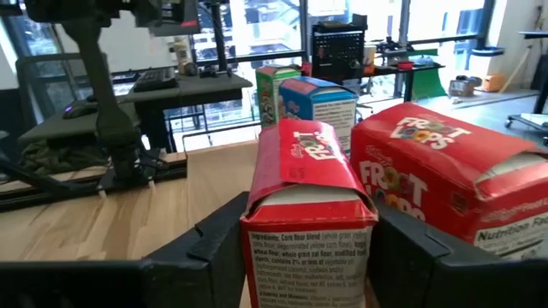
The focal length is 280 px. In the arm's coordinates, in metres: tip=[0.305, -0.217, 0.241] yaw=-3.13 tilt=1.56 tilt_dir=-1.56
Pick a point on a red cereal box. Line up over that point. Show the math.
Red cereal box: pixel (307, 205)
Where the gripper would land: (306, 201)
Error right in the image: about -0.002 m
Error up in the image: about -0.025 m
Image right, in the arm's axes = (cos(yaw), sin(yaw)) = (cos(-3.13), sin(-3.13)) = (-1.000, -0.012)
Image up, in the arm's axes = (-sin(yaw), cos(yaw)) = (0.012, -1.000)
Move = error right * image right + error up * image up = -0.002 * (-1.000, -0.012) + (-0.025) * (0.012, -1.000) = (0.002, 0.025) m
Goal = tip + move = (0.305, -0.217) + (0.002, 0.025) = (0.307, -0.192) m
Length of the move = sqrt(0.002^2 + 0.025^2) = 0.025 m
Lined up already (within 0.02 m)? 0.025 >= 0.02, so no
